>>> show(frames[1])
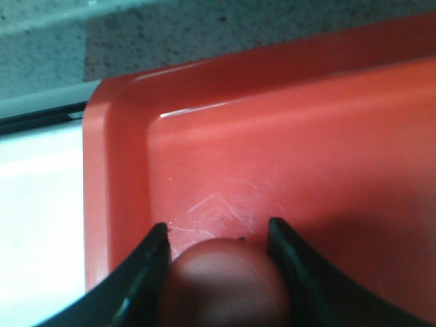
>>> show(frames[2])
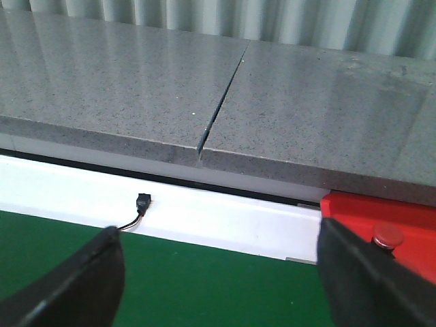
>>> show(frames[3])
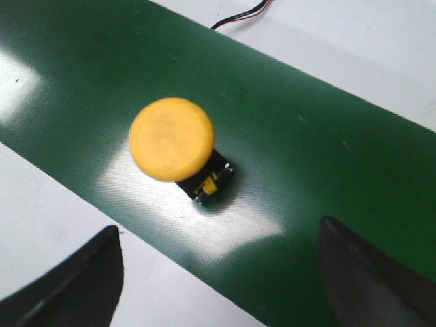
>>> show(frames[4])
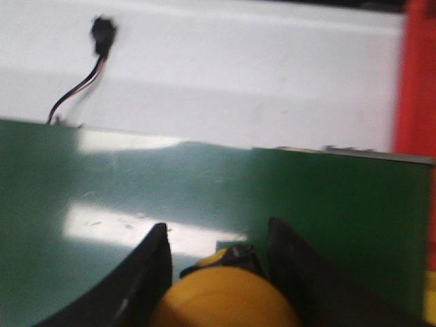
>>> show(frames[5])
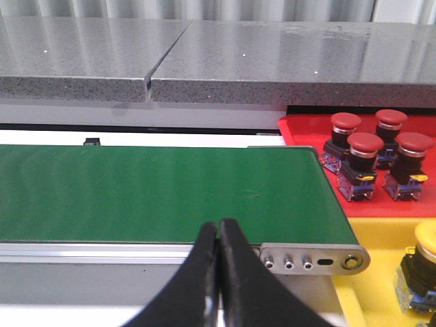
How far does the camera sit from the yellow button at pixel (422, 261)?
The z-distance from the camera to the yellow button at pixel (422, 261) is 25.9 cm.
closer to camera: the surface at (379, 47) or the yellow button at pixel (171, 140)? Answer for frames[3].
The surface at (379, 47) and the yellow button at pixel (171, 140) differ in depth, and the closer of them is the yellow button at pixel (171, 140).
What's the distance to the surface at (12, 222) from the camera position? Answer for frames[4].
The camera's distance to the surface at (12, 222) comes out to 24.0 cm.
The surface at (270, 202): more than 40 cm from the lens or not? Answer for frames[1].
nope
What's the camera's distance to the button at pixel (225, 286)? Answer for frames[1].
The camera's distance to the button at pixel (225, 286) comes out to 9.3 cm.
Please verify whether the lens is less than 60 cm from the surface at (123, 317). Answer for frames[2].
yep
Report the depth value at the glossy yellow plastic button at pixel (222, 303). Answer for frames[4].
Seen from the camera, the glossy yellow plastic button at pixel (222, 303) lies at a depth of 8.0 cm.
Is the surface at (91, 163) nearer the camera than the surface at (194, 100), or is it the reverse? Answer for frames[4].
The nearer to the camera, of the surface at (91, 163) and the surface at (194, 100), is the surface at (91, 163).
